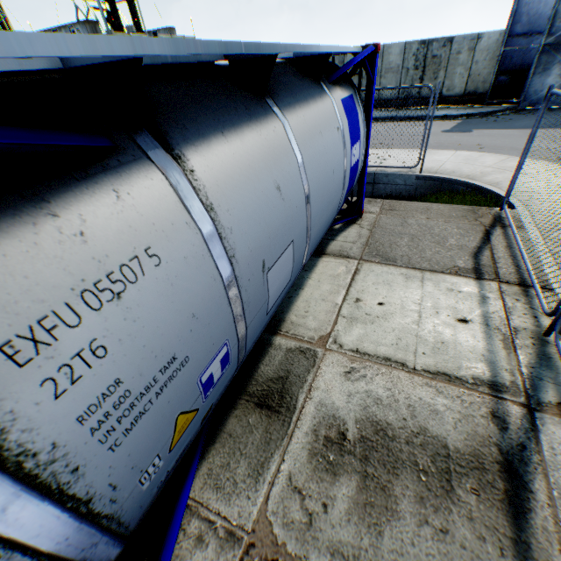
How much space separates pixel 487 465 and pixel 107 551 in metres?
2.81

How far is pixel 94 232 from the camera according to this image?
3.82ft

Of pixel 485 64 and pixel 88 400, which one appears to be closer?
pixel 88 400

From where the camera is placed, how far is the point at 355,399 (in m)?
2.95

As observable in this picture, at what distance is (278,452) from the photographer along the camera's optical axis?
2.61 m

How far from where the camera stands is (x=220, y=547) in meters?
2.12

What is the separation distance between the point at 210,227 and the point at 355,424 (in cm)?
234

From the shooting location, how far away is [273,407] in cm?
296

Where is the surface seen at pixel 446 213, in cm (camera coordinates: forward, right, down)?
(614, 364, -147)

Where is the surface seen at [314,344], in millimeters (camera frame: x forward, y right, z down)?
(3570, 430, 820)

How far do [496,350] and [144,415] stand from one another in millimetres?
3730

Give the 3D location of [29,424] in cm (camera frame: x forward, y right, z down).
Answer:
(95, -85, 49)

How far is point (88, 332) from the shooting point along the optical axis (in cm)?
111

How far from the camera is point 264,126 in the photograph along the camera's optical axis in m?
2.32

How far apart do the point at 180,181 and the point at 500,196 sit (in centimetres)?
785

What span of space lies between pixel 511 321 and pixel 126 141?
4509mm

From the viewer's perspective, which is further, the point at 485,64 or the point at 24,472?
the point at 485,64

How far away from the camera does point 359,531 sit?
212cm

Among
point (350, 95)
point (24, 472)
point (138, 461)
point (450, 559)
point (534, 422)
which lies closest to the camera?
point (24, 472)

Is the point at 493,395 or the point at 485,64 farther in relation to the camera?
the point at 485,64

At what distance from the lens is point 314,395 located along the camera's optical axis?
3023mm

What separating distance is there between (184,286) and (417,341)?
10.0 ft

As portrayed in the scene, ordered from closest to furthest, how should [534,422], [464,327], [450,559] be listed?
[450,559], [534,422], [464,327]
